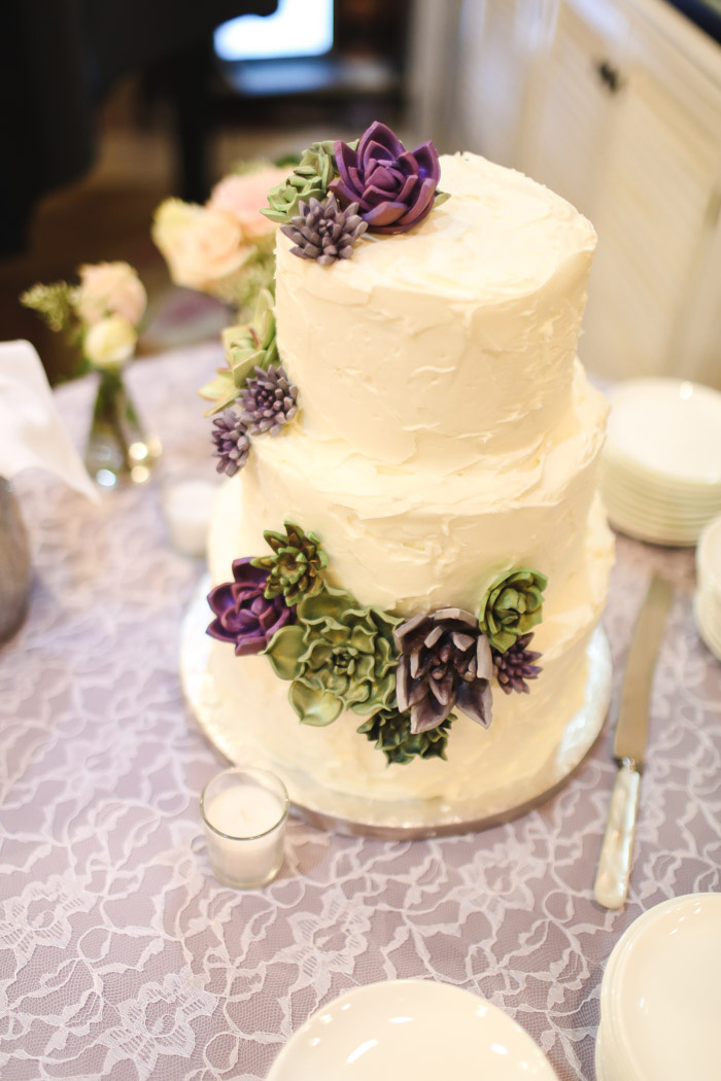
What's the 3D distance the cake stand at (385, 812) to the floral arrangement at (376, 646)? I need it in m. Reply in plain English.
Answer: About 0.131m.
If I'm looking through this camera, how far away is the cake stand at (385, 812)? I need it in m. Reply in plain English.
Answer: Somewhere near 0.838m.
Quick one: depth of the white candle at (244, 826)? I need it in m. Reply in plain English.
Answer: About 0.801m from the camera.
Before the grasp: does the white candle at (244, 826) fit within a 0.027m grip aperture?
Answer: No
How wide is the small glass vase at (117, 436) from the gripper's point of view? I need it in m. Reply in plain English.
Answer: About 0.054m.
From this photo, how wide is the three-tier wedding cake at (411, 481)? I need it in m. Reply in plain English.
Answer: Approximately 0.207m.
